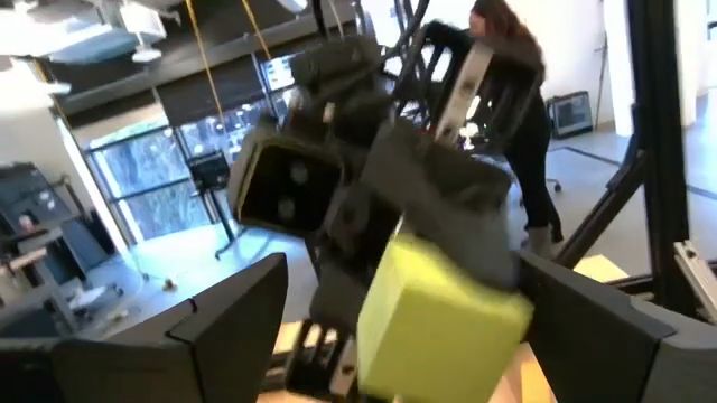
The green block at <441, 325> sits 0.031 m from the gripper's fingertips.
